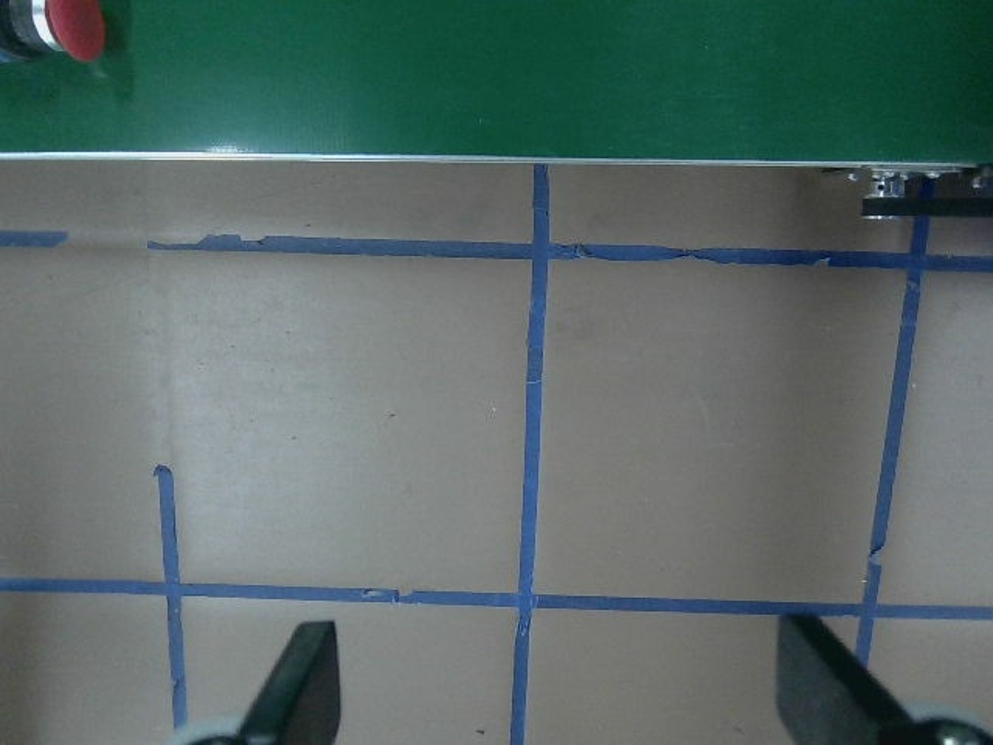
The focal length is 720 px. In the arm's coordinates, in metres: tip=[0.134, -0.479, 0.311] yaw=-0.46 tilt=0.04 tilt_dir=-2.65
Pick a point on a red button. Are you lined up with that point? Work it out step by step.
Red button: at (73, 27)
Where the gripper would land: (530, 401)
Offset right in the picture ≈ -0.224 m
Offset up in the picture ≈ 0.207 m
Picture right, in the arm's axes = (cos(yaw), sin(yaw)) = (cos(-0.46), sin(-0.46)) = (0.896, -0.444)
Picture up, in the arm's axes = (-sin(yaw), cos(yaw)) = (0.444, 0.896)
Move = offset right * picture right + offset up * picture up = -0.224 * (0.896, -0.444) + 0.207 * (0.444, 0.896) = (-0.109, 0.285) m
Target = tip + move = (0.134, -0.479) + (-0.109, 0.285) = (0.025, -0.194) m
Length of the move = sqrt((-0.109)^2 + 0.285^2) = 0.305 m
Lined up (within 0.02 m)? 0.305 >= 0.02, so no
